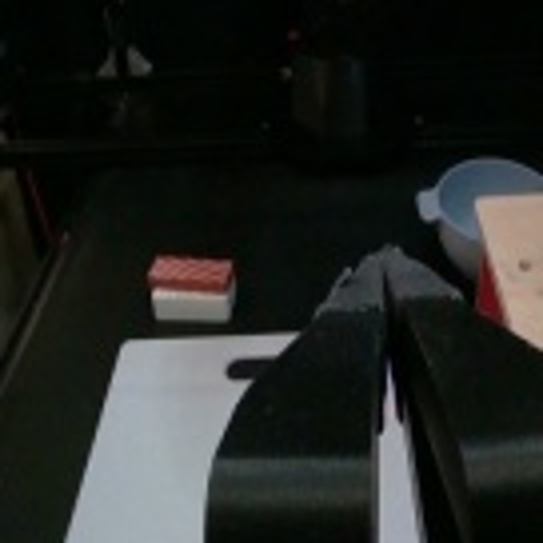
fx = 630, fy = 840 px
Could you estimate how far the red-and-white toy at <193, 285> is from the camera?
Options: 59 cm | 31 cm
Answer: 59 cm
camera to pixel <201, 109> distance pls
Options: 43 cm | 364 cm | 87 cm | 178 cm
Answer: 87 cm
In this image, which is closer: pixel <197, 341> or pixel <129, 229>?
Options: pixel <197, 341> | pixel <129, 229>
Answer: pixel <197, 341>
